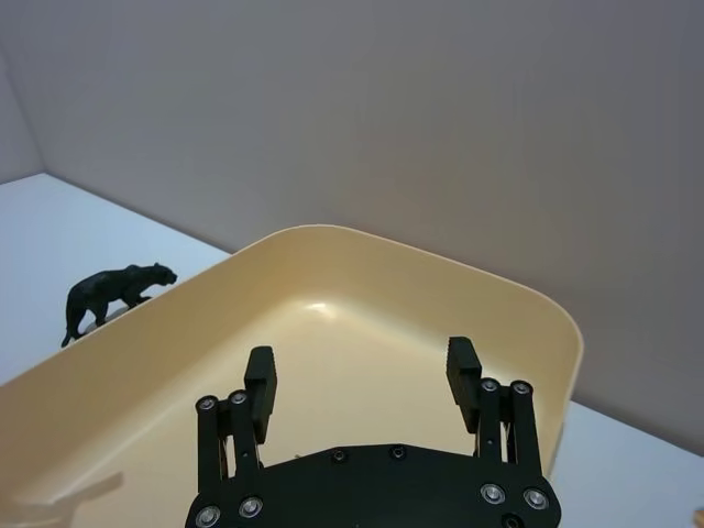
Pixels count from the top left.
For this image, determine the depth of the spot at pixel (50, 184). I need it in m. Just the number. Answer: 0.599
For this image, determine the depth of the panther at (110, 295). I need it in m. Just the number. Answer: 0.357
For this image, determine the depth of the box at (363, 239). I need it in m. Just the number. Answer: 0.347
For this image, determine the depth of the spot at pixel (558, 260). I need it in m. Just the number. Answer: 0.286
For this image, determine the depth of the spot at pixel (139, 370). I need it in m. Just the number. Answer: 0.291
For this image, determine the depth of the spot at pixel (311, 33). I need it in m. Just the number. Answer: 0.313
